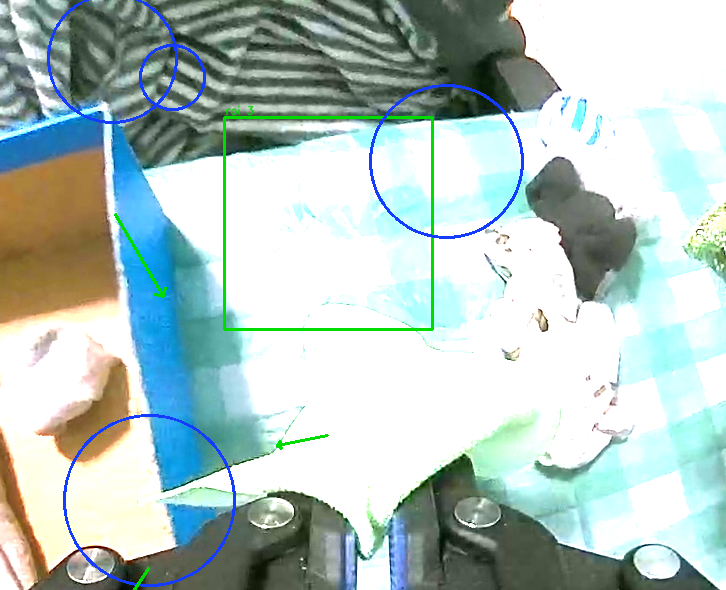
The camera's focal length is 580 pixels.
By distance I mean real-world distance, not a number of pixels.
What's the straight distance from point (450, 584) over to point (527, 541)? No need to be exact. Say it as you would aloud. thirteen millimetres
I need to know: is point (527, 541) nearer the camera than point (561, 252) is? yep
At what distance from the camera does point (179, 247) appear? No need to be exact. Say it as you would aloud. three hundred thirty-one millimetres
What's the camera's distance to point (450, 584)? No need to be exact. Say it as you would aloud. seventy-six millimetres
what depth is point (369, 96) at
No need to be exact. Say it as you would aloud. five hundred forty-seven millimetres
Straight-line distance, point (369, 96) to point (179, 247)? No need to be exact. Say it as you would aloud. two hundred ninety-six millimetres
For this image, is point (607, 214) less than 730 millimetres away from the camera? yep
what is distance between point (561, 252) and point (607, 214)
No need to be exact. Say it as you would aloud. thirty-nine millimetres
